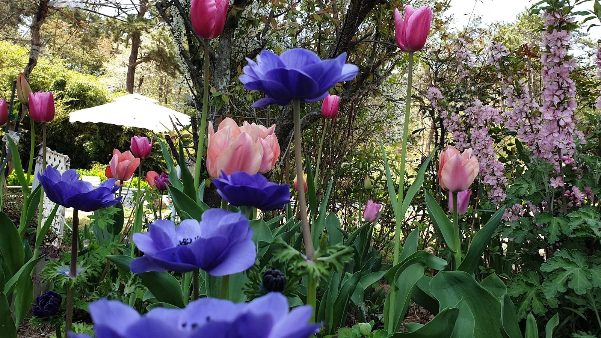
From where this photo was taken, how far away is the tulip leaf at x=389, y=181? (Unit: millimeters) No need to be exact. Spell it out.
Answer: Seven hundred seventy millimetres
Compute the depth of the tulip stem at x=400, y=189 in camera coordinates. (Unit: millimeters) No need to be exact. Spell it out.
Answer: Seven hundred forty-nine millimetres
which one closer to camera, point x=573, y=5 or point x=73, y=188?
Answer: Point x=73, y=188
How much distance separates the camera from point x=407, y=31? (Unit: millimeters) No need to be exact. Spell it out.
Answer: Seven hundred thirty-two millimetres
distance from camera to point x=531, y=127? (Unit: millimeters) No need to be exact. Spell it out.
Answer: One thousand seventy-two millimetres
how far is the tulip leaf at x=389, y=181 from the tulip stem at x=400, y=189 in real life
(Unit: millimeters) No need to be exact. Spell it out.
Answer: Twenty-seven millimetres
